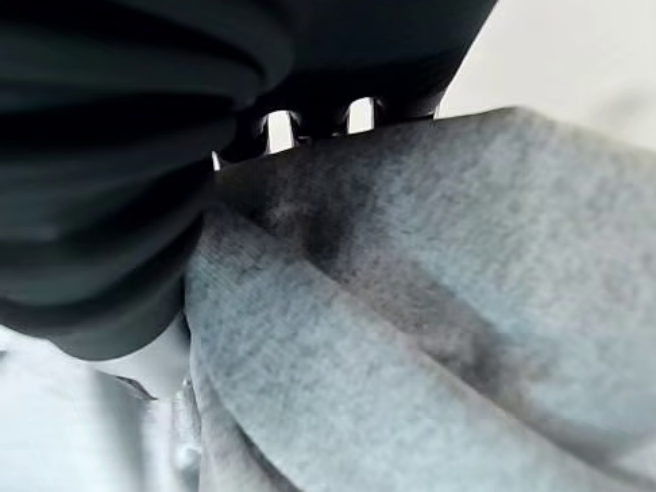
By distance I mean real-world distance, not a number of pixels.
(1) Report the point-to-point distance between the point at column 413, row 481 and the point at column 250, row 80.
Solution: About 3.1 inches.
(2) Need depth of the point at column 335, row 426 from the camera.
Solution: I'd say 3.2 inches.
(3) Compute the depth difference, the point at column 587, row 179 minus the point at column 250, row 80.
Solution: The point at column 587, row 179 sits 1.2 inches further back.
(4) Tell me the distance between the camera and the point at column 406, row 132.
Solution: It's 3.9 inches away.
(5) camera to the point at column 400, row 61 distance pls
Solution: Around 3.4 inches.
